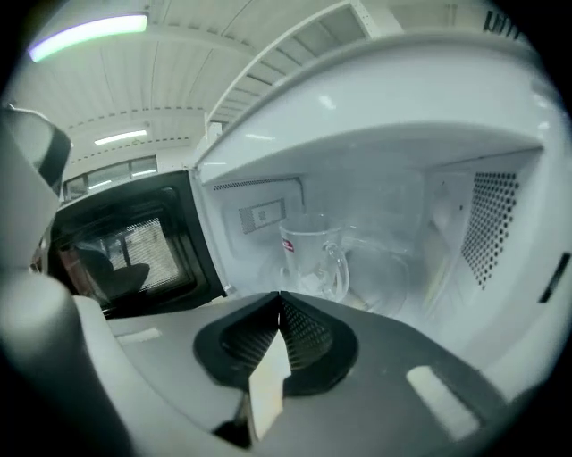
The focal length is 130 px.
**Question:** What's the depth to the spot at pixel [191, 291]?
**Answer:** 0.197 m

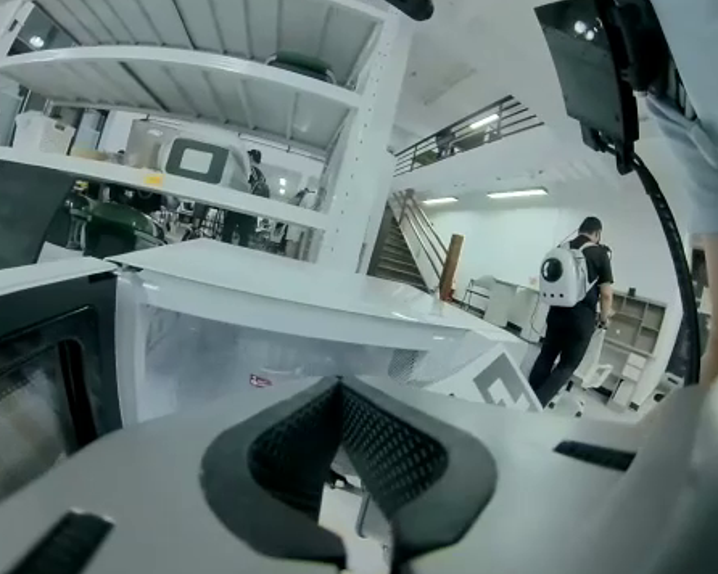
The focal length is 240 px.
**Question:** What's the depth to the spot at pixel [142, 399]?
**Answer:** 0.177 m

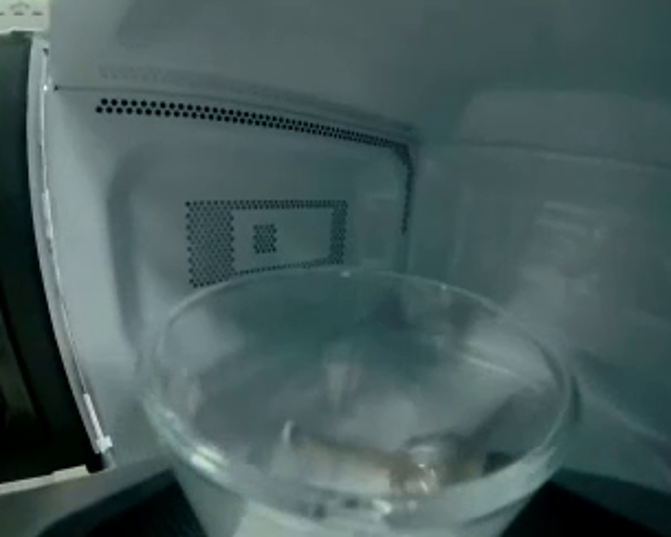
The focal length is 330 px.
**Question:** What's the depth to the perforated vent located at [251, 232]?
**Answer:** 0.223 m

